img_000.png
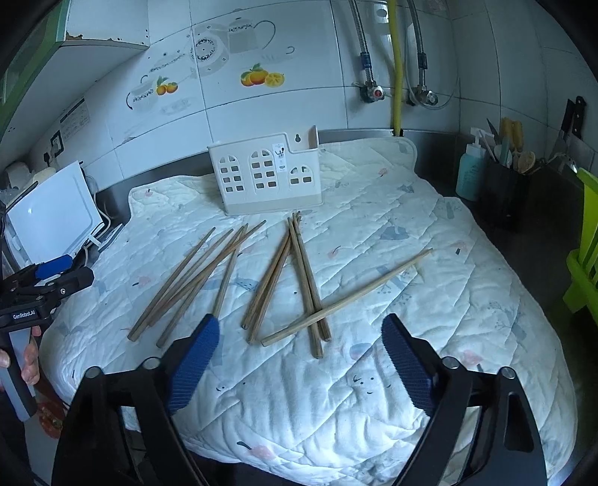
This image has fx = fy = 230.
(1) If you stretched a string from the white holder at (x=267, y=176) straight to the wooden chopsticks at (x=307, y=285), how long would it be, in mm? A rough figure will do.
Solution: 221 millimetres.
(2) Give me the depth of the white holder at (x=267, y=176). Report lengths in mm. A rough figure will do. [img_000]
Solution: 388 millimetres.
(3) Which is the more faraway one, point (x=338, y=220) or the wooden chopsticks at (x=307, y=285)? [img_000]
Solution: Point (x=338, y=220).
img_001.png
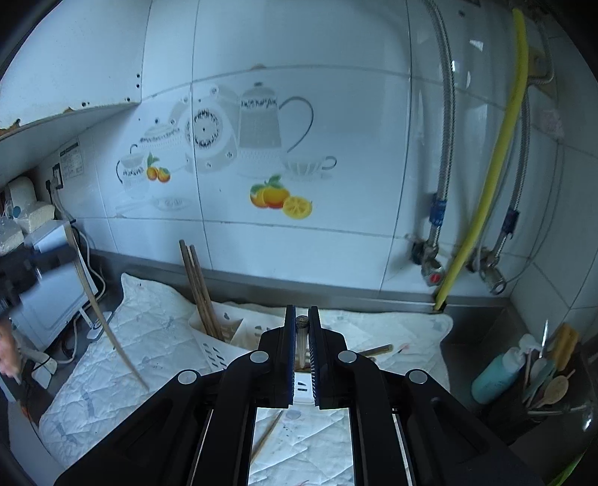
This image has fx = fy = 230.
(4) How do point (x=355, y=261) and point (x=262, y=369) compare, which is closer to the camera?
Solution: Point (x=262, y=369).
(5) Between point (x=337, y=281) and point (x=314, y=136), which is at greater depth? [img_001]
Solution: Point (x=337, y=281).
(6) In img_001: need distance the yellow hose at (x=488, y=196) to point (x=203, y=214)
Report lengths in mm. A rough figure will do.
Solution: 463 millimetres.
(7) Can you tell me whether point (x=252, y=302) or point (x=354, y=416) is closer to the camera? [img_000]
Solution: Point (x=354, y=416).
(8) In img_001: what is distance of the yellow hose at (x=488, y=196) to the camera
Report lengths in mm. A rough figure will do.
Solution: 235 millimetres.
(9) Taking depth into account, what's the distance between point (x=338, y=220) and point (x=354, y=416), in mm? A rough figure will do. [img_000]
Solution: 284 millimetres.
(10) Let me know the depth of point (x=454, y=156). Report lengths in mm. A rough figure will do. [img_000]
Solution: 490 millimetres.
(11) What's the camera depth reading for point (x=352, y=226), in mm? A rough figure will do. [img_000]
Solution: 347 millimetres.
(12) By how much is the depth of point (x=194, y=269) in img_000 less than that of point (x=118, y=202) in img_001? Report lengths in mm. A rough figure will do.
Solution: 107 millimetres.
